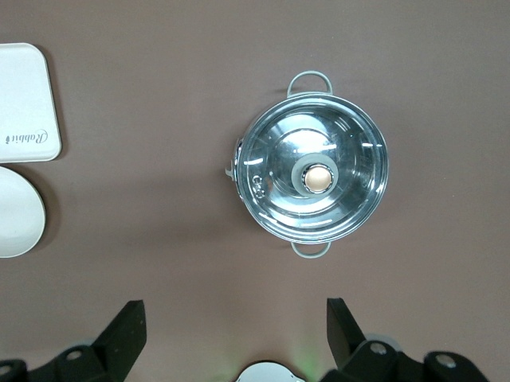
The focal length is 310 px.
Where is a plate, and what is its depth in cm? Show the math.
Position in the image: (21, 207)
Endpoints: (22, 177), (22, 253)
Size in the image = 253 - 177 = 76 px
Physical size: about 16.3 cm
Depth = focal length * physical size / size in the image = 310 * 16.3 / 76 = 66.5 cm
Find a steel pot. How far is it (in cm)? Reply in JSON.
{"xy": [308, 170], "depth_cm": 44.8}
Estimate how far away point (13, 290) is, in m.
0.688
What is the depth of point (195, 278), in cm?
67.5
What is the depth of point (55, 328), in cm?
70.8
